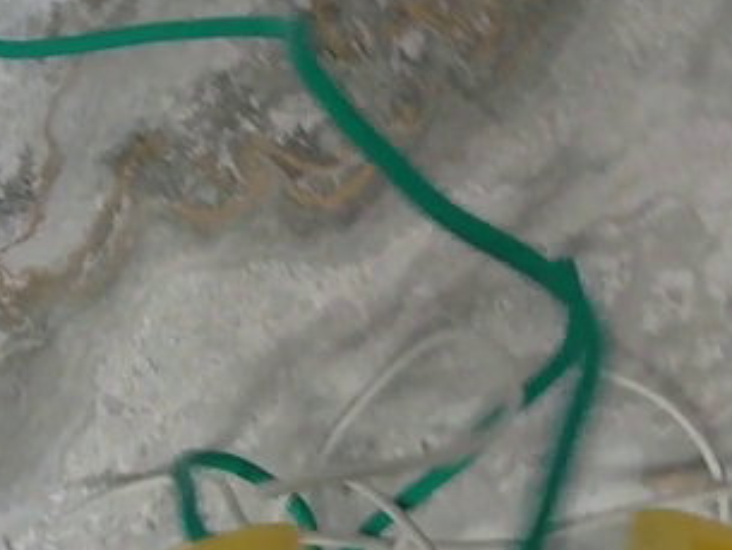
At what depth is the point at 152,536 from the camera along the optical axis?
185mm

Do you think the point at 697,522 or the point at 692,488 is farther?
the point at 692,488

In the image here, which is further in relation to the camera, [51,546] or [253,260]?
[51,546]

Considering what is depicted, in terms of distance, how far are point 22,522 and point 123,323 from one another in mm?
46

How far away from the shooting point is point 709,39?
144 millimetres

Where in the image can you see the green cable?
[445, 210]

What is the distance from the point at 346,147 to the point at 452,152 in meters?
0.02

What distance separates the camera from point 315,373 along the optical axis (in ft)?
0.56

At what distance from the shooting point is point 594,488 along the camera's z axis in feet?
0.53

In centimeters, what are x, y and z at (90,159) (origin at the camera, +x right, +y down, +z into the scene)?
(-5.0, -2.1, 17.6)

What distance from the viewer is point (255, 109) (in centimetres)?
16.6

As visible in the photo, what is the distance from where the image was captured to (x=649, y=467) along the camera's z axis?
158 mm

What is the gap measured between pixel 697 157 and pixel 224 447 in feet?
0.33

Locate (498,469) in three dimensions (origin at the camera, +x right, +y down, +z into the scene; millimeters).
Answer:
(23, 34, 165)

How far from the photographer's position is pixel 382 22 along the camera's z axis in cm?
15.7

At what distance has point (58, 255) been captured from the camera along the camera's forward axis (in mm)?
180

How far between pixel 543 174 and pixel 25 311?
10.1cm

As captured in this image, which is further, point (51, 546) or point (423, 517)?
point (51, 546)
